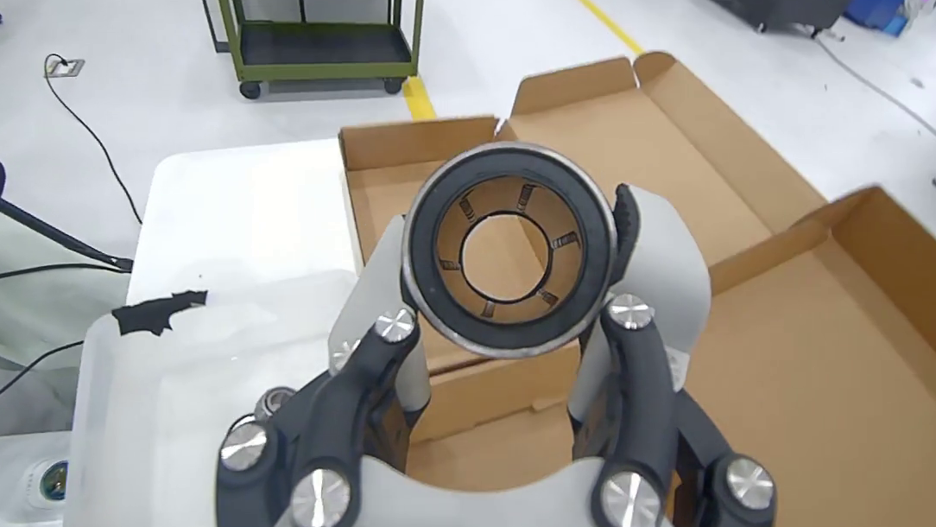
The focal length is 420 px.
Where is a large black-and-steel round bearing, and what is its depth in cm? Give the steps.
Pixel: (574, 199)
Edges: (403, 235), (612, 265)
Size in pixels = √((612 − 403)² + (265 − 235)²) = 211 px
Physical size ≈ 5.1 cm
Depth = focal length × physical size ÷ size in pixels = 420 × 5.1 ÷ 211 = 10.2 cm
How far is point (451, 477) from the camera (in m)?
0.34
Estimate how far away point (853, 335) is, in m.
0.29
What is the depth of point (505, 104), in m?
1.69
